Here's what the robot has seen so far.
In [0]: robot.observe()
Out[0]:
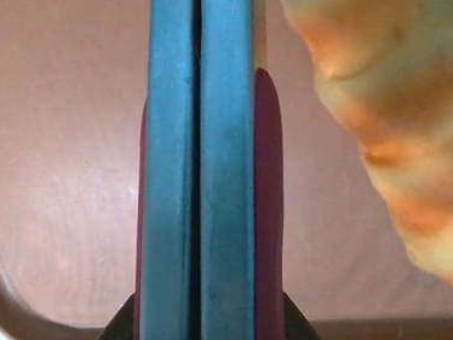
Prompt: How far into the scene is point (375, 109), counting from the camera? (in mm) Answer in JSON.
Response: {"result_mm": 119}

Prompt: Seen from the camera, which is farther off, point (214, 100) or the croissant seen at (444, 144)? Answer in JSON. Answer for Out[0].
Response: {"result": "croissant seen at (444, 144)"}

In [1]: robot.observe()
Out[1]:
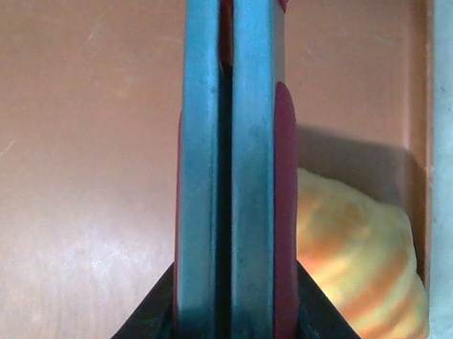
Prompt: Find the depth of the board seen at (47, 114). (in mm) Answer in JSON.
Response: {"result_mm": 193}

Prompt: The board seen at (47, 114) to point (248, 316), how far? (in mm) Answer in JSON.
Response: {"result_mm": 171}

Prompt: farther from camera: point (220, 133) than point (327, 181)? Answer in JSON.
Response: {"result": false}

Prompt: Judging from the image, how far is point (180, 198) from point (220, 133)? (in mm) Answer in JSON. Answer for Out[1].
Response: {"result_mm": 14}

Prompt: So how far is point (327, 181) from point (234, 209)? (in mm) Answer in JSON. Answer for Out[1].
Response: {"result_mm": 126}

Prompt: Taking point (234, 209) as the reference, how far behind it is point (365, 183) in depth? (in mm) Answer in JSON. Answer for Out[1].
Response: {"result_mm": 131}

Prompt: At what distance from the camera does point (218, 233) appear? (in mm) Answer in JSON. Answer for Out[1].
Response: {"result_mm": 66}

